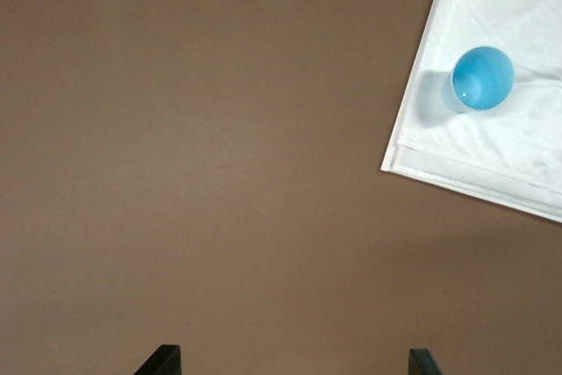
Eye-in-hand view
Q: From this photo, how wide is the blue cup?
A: 8.1 cm
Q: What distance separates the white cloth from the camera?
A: 55.4 cm
